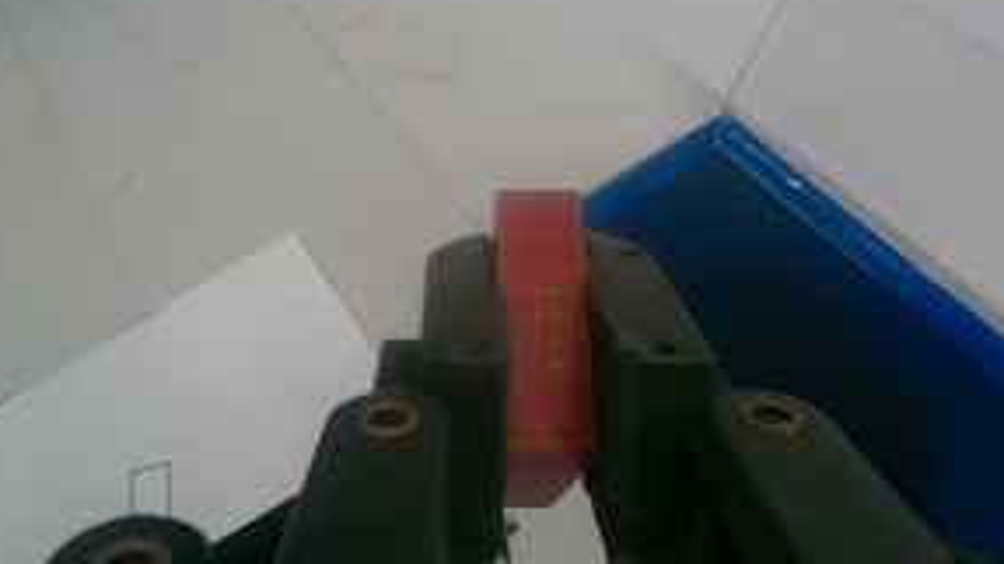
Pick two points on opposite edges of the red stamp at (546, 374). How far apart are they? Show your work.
Actual size ≈ 4.0 cm
Opposite edges: (537, 192), (553, 503)
Size in pixels = √((553 - 537)² + (503 - 192)²) = 311 px
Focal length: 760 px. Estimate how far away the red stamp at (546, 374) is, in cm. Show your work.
Depth = focal length × actual size / size in pixels = 760 × 4.0 / 311 = 9.8 cm
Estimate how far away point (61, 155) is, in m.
0.247
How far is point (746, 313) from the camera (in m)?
0.177
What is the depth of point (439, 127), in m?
0.239
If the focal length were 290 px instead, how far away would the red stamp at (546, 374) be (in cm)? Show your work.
Depth = focal length × actual size / size in pixels = 290 × 4.0 / 311 = 3.7 cm
